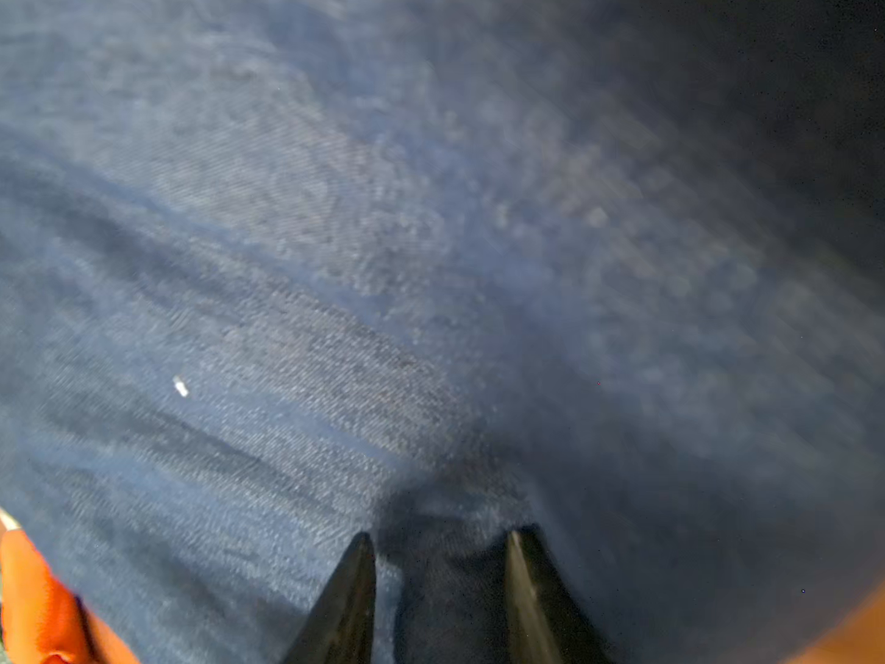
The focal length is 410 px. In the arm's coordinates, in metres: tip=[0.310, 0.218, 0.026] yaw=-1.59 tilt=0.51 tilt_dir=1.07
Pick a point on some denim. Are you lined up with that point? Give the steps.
Denim: pixel (254, 356)
Where the gripper would land: (440, 551)
Offset right in the image: about -0.042 m
Offset up in the image: about 0.043 m
Image right, in the arm's axes = (cos(yaw), sin(yaw)) = (cos(-1.59), sin(-1.59)) = (-0.019, -1.000)
Image up, in the arm's axes = (-sin(yaw), cos(yaw)) = (1.000, -0.019)
Move = offset right * image right + offset up * image up = -0.042 * (-0.019, -1.000) + 0.043 * (1.000, -0.019) = (0.044, 0.041) m
Target = tip + move = (0.310, 0.218) + (0.044, 0.041) = (0.354, 0.259) m
Length of the move = sqrt(0.044^2 + 0.041^2) = 0.060 m
Lined up (within 0.02 m)? 0.060 >= 0.02, so no
